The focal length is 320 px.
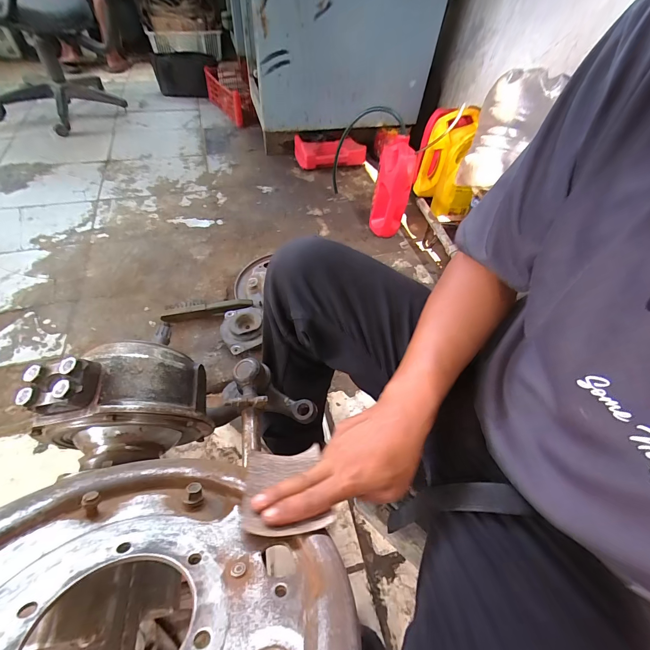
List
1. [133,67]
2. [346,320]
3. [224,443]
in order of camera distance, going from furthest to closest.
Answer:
[133,67] → [224,443] → [346,320]

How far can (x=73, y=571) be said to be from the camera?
0.230 meters

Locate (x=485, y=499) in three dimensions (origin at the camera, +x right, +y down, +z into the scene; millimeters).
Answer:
(147, 160, 295)

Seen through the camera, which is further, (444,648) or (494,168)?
(494,168)

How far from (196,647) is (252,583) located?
0.048 meters

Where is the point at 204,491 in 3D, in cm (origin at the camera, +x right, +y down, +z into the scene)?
(-11.9, 16.5, 31.7)

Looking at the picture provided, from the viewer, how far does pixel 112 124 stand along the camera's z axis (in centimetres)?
154.3

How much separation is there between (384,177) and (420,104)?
18.69 inches

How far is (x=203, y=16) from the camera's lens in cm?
191.4

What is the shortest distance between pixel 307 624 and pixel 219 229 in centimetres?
110.6

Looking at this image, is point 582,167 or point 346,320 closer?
point 582,167

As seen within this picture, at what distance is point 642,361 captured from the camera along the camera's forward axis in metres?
0.197

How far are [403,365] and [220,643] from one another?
25.4cm

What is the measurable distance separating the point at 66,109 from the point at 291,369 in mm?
1808

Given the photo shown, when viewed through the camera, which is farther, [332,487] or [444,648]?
[332,487]

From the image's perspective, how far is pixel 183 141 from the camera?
1.582m

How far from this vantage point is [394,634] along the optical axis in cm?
53.2

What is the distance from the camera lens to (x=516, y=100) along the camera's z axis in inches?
30.10

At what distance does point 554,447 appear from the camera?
0.265 meters

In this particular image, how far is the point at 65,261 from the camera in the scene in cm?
96.7

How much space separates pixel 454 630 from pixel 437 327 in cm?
23.9

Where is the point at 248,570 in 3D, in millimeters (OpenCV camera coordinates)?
(-58, 187, 246)

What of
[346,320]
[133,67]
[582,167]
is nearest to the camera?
[582,167]
